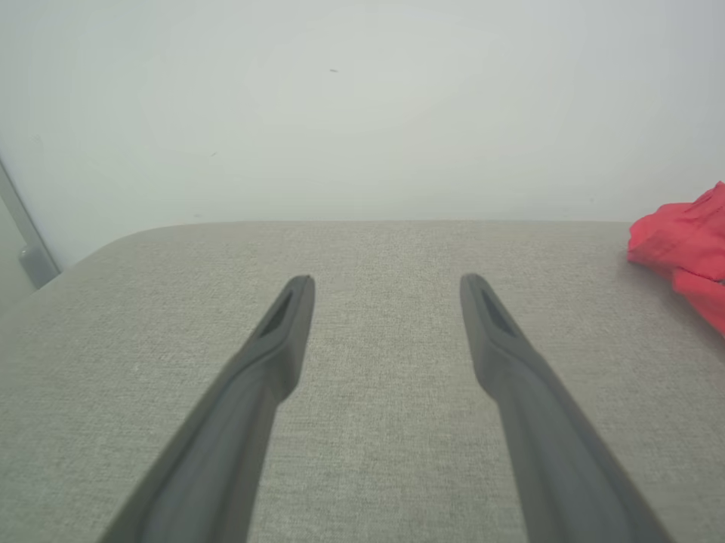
From where the picture was taken, the spot at pixel column 696, row 520 is about 16.1 centimeters away.
The spot at pixel column 358, row 249 is at a depth of 39.9 centimeters.
Along the camera's viewing axis, the spot at pixel column 200, row 327 is 31.1 centimeters out.
The direct distance between the spot at pixel column 200, row 327 and the spot at pixel column 358, row 249 works out to 16.7 centimeters.
A string stretched from the spot at pixel column 173, row 348 to the spot at pixel column 138, row 148 would measure 50.0 centimeters.
The camera's distance to the spot at pixel column 569, row 170 comes out to 56.3 centimeters.
The spot at pixel column 62, row 404 is at a depth of 26.3 centimeters.
